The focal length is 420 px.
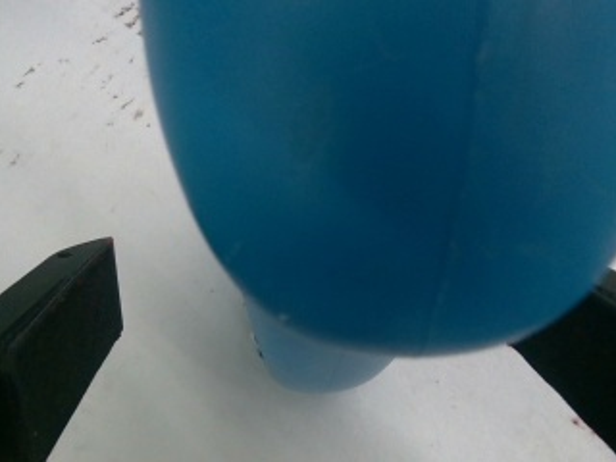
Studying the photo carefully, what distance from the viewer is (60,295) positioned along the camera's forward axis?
6.7cm

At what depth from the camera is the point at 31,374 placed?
0.059m

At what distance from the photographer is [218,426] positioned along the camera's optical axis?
0.164 meters

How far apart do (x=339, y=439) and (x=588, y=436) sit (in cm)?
9.5

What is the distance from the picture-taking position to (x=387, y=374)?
176 millimetres

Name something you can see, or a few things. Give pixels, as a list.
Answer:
- bottle (409,174)

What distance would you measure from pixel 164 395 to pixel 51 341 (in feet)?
0.383

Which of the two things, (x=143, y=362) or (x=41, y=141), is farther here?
(x=41, y=141)

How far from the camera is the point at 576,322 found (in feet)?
0.258

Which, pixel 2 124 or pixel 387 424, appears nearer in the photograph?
pixel 387 424

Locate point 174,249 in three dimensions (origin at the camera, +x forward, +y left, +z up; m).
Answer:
(0.192, 0.063, -0.009)

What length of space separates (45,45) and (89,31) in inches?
1.08

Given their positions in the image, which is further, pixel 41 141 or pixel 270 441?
pixel 41 141

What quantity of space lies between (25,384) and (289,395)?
0.414 feet

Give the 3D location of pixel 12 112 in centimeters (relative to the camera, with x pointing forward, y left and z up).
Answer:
(21.8, 16.5, 6.6)

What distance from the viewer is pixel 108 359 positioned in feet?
0.562

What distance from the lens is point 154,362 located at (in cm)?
17.2

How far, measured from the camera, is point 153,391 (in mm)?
168
